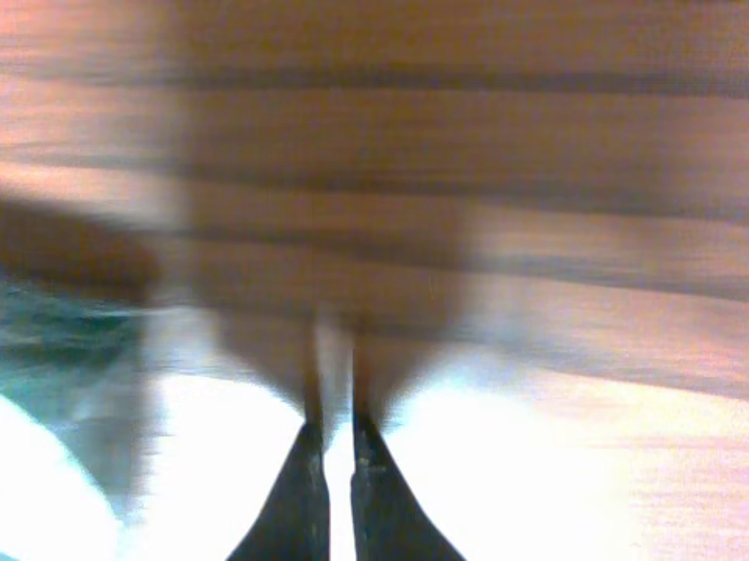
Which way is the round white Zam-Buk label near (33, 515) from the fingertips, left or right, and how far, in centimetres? 6.6 to the left
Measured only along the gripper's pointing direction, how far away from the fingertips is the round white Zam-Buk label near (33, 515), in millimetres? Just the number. 9
